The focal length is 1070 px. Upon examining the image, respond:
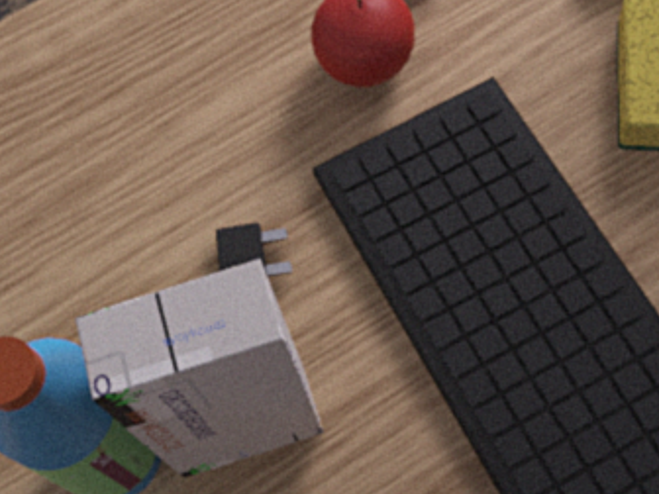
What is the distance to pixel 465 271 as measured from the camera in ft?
2.060

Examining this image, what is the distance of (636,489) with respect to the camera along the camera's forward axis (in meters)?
0.571

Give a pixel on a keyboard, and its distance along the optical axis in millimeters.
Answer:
[583, 408], 589 millimeters

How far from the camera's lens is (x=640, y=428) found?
0.586 m

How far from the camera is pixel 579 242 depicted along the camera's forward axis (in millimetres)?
625

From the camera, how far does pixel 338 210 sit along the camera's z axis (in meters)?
0.651

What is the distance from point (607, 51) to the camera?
691 millimetres

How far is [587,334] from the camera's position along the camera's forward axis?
60.5cm
